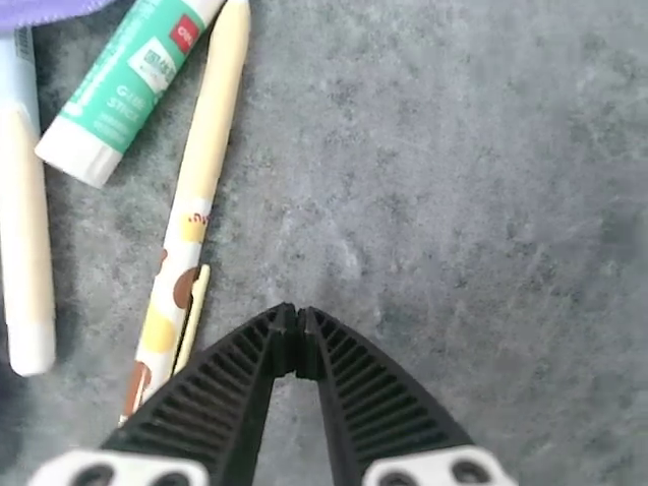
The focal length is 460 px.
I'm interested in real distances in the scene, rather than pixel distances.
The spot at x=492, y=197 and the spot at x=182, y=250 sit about 105 millimeters from each other.
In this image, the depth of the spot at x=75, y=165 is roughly 132 millimeters.
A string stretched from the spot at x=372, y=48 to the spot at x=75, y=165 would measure 98 millimeters.
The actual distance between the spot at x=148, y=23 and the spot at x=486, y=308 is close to 140 millimeters.
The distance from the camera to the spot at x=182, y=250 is 151 millimeters.
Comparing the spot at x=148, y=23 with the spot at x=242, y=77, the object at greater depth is the spot at x=242, y=77.
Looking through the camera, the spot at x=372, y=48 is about 151 millimeters away.
